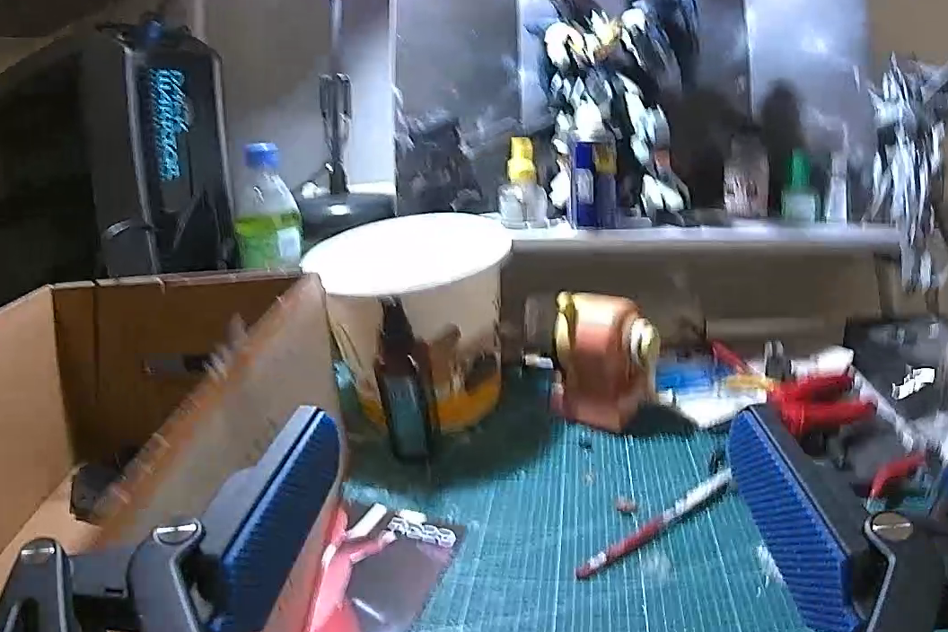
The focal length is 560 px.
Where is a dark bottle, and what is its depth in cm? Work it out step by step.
Pixel: (404, 370)
Endpoints: (377, 383), (430, 375)
Span in the image = sqrt((430 - 377)^2 + (383 - 375)^2) = 54 px
Real span ≈ 3.9 cm
Distance = focal length * real span / span in the image = 560 * 3.9 / 54 = 40.4 cm
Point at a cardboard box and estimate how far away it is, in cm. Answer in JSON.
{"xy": [65, 394], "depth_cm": 34.2}
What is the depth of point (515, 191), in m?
0.54
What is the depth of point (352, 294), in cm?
37.1
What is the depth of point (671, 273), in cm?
63.1
